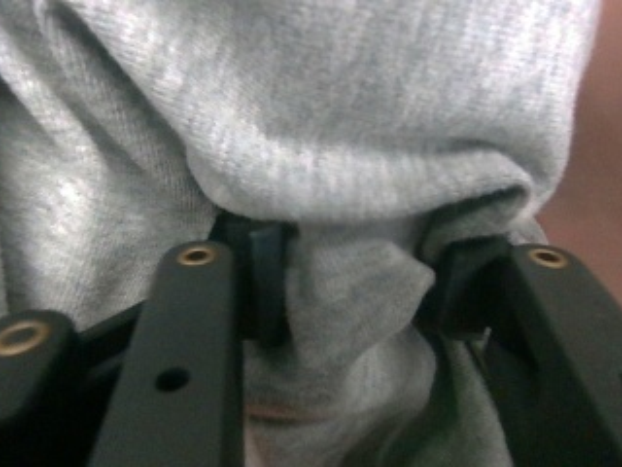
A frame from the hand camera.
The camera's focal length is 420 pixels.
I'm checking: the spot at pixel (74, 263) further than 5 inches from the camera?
no
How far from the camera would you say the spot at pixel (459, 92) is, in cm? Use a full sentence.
In camera coordinates, the spot at pixel (459, 92) has a depth of 6.9 centimetres.
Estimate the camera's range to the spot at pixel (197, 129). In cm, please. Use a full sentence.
Looking through the camera, the spot at pixel (197, 129) is about 7.7 centimetres away.
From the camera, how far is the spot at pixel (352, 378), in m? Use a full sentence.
The distance between the lens and the spot at pixel (352, 378) is 0.092 metres.
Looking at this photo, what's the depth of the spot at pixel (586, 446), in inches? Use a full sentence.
The estimated depth of the spot at pixel (586, 446) from the camera is 2.1 inches.
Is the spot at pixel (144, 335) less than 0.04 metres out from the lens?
no
